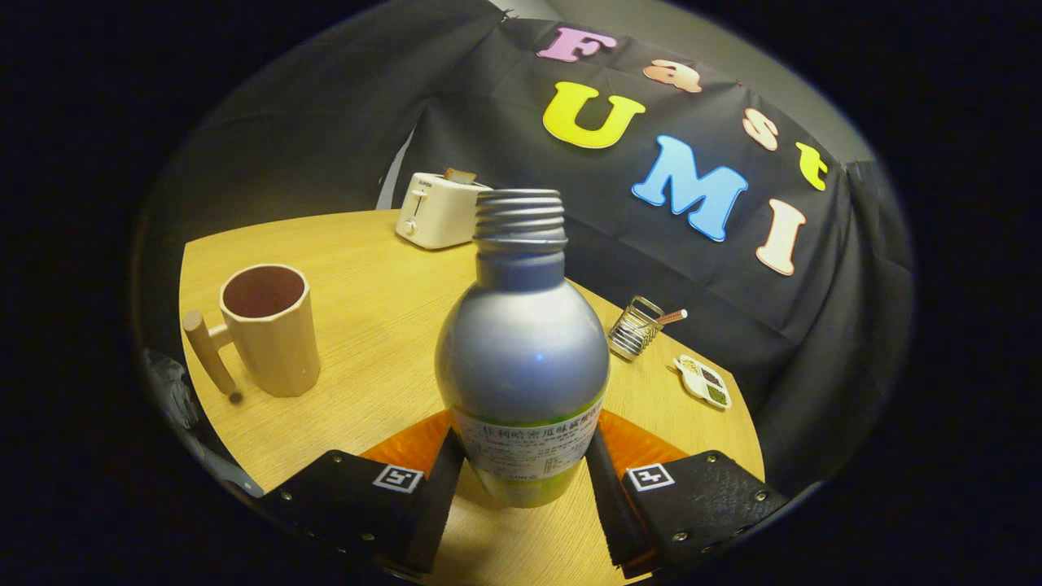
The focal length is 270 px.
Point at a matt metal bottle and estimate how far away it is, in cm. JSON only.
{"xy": [523, 350], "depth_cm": 7.4}
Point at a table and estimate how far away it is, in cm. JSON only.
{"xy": [366, 268], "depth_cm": 42.6}
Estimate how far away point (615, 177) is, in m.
0.686
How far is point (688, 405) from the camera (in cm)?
36.6
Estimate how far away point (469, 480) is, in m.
0.172
